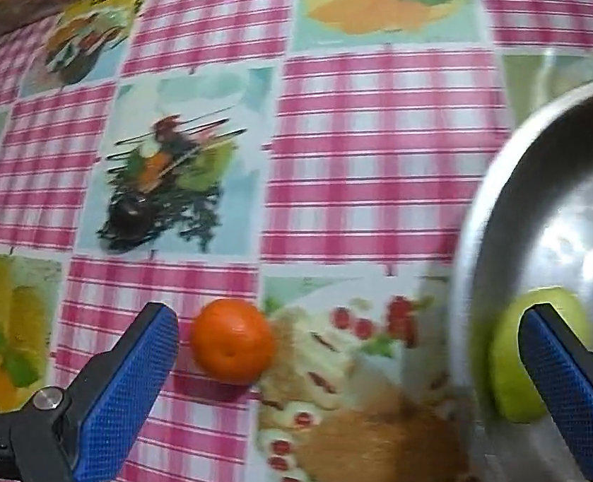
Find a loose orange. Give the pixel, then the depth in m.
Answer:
(233,349), 0.169 m

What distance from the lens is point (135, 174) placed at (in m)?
0.245

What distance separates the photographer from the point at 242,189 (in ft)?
0.730

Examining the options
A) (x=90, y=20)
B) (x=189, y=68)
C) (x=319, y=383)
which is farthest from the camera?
(x=90, y=20)

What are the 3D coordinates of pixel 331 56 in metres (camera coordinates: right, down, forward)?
(0.019, -0.107, 0.235)

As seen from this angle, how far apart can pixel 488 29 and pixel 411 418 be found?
21.5 centimetres

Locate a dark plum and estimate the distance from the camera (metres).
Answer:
(129,211), 0.212 metres

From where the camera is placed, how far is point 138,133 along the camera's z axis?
0.836ft

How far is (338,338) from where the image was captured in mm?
188

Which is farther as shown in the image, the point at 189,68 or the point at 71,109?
the point at 71,109

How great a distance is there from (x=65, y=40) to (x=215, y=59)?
17.4 cm

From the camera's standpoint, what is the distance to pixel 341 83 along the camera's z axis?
0.227 meters

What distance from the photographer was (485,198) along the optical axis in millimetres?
156

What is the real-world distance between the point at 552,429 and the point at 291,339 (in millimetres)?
123

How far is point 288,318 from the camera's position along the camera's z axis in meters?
0.197

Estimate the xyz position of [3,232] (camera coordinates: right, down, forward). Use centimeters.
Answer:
(-21.3, 0.1, 26.3)

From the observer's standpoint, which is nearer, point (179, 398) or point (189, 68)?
point (179, 398)

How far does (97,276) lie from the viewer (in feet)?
0.756

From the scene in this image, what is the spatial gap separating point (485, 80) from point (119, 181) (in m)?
0.220
